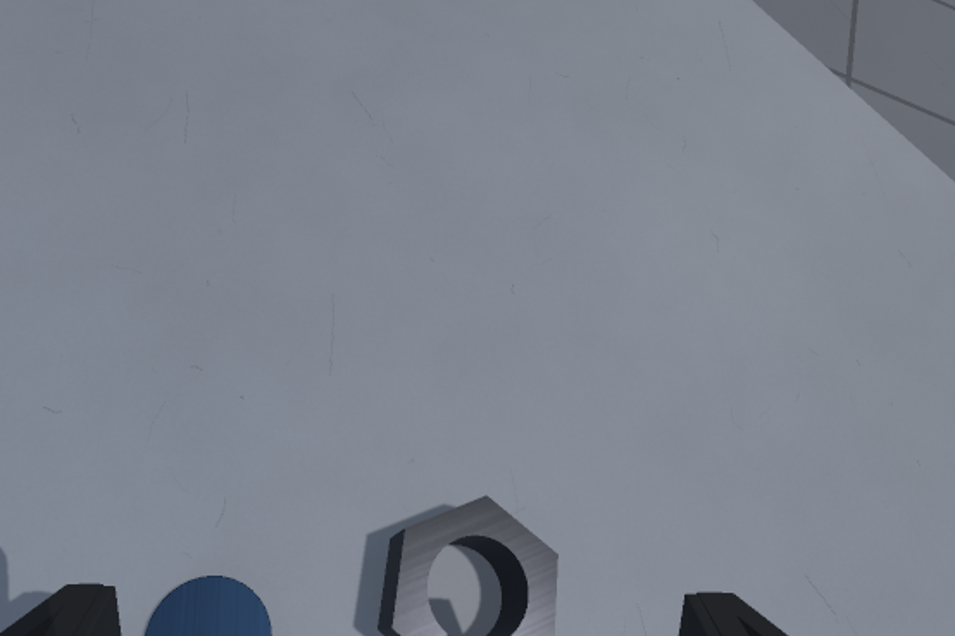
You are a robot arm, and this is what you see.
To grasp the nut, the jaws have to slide right.
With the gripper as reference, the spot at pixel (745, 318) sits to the right.
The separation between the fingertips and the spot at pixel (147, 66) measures 161 millimeters.
